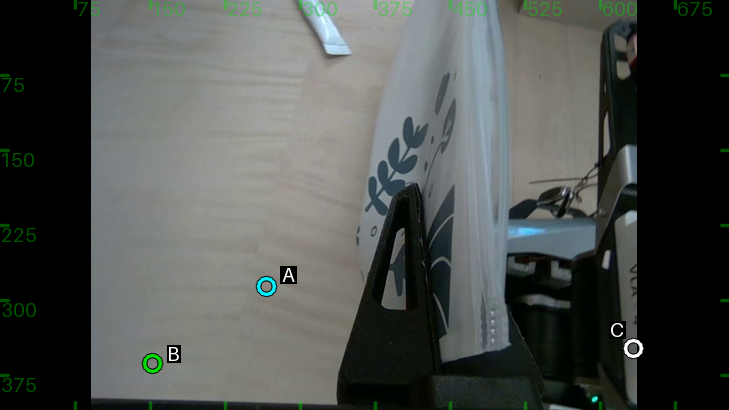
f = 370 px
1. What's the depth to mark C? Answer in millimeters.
340mm
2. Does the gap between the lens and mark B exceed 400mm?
no
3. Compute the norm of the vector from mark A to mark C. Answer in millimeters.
360mm
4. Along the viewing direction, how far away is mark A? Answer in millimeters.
195mm
